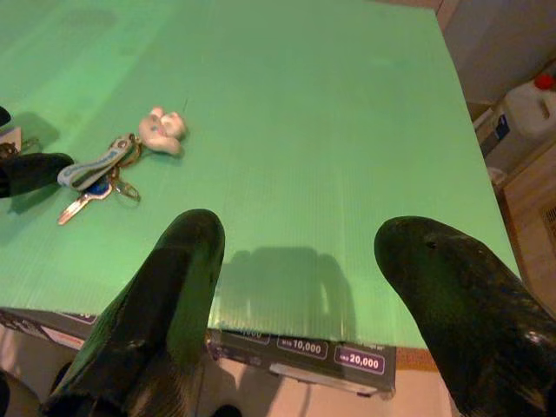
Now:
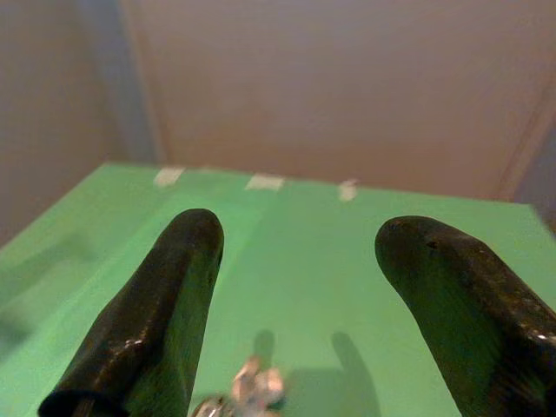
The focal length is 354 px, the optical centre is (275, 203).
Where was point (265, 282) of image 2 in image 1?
[177, 61]
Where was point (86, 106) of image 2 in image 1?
out of view
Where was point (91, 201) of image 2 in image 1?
out of view
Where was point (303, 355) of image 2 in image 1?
[206, 109]
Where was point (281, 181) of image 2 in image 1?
out of view
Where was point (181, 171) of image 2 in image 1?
out of view
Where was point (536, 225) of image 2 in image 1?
[431, 27]
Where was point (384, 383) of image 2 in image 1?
[270, 126]
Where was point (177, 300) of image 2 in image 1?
on the gripper
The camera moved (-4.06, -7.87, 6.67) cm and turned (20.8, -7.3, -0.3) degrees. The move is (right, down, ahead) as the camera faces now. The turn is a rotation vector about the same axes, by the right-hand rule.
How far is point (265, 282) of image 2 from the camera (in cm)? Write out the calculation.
Match in image 1: (177, 61)
Lens distortion: small
Corrected for the turn = (177, 61) rotated by (-20.8, 7.3, 0.3) degrees = (230, 198)
Disparity in y = 198 - 282 = -84 px
Pixels from centre = 198 - 203 = -5 px
Depth = (focal length * move down - pixels from centre * move ahead) / disparity = (354 * (-7.87) - (-5) * 6.67) / (-84) = (-2785.98 - (-33.35)) / (-84) = -2752.63 / (-84) = 32.8 cm
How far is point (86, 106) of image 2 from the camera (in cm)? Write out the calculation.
Match in image 1: out of view, so can't triangulate
Depth: about 82.9 cm
